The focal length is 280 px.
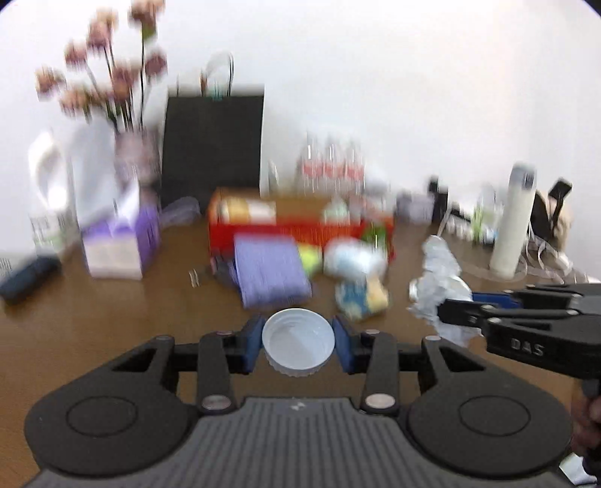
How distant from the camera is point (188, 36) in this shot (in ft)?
1.880

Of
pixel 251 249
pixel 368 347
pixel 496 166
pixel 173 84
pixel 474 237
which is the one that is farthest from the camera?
pixel 496 166

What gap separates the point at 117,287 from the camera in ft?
1.102

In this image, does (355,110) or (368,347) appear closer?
(368,347)

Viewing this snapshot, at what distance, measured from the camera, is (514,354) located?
0.366 ft

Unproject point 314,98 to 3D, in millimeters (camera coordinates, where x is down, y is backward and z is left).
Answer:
(-432, -709, -45)

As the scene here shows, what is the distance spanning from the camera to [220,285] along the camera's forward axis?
1.236ft

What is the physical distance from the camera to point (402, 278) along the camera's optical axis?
17.27 inches

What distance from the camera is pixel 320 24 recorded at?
61.4cm

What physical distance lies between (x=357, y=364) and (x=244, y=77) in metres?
0.783

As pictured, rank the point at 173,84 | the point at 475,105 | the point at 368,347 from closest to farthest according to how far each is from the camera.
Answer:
the point at 368,347, the point at 173,84, the point at 475,105

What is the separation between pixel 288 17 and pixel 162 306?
80.2cm

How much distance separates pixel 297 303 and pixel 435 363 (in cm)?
28.4

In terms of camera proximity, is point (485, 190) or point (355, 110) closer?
point (355, 110)

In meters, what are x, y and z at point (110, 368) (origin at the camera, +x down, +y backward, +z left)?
(0.036, -0.066, 0.058)

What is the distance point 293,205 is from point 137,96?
1.637 feet

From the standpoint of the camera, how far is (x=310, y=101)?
2.335 ft

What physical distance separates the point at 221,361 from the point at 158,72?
26.37 inches

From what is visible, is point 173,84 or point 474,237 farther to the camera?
point 474,237

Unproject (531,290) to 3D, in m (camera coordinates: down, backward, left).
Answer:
(0.031, -0.165, -0.185)

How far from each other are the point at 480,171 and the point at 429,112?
0.321 m

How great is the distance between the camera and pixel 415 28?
2.090 ft

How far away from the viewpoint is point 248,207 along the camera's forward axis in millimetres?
588
